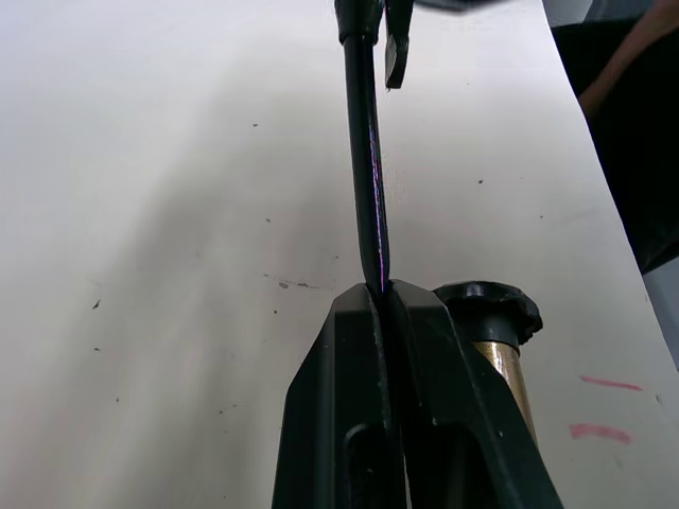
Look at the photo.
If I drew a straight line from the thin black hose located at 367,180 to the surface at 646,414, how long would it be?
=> ~13.7 cm
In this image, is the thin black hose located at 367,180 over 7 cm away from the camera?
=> Yes
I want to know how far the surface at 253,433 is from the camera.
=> ~13.8 cm
